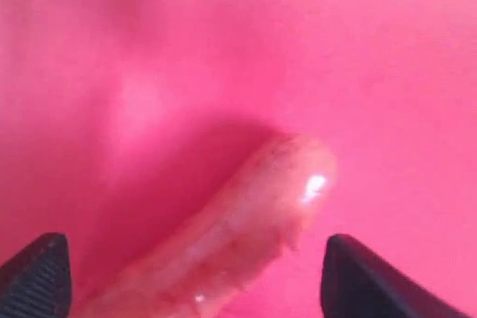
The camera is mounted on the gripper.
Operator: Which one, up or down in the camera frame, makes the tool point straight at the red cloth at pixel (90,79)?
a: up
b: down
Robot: a
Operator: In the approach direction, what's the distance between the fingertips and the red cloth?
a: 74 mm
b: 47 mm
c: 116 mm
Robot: b
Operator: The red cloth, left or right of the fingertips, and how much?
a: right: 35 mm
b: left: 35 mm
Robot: b
